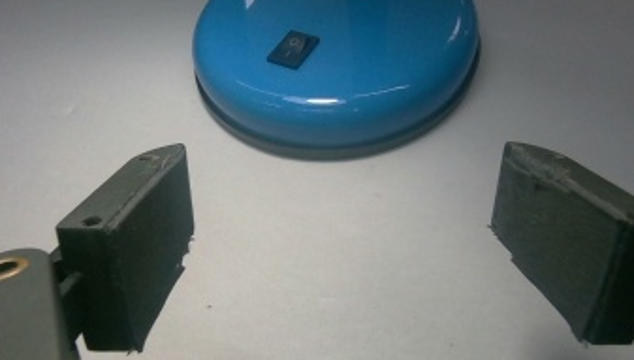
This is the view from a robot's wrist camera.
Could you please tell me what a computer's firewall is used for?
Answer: Filtering network traffic
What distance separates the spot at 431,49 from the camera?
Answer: 0.174m
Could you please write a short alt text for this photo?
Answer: A glossy blue rounded object with a switch sits on a pale surface beyond two dark gripper jaws.
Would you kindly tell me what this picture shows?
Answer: The picture shows two dark gripper jaws, open on either side of the view, with a shiny blue rounded base bearing a small black switch on a plain light surface behind them.
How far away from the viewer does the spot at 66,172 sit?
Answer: 0.186m
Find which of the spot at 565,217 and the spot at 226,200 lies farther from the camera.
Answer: The spot at 226,200
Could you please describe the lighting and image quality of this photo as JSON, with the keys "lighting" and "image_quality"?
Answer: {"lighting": "soft and somewhat dim, with bright reflections on the glossy blue surface", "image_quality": "slightly soft and grainy, but the main objects are clear"}
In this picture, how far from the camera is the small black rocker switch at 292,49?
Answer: 0.178m
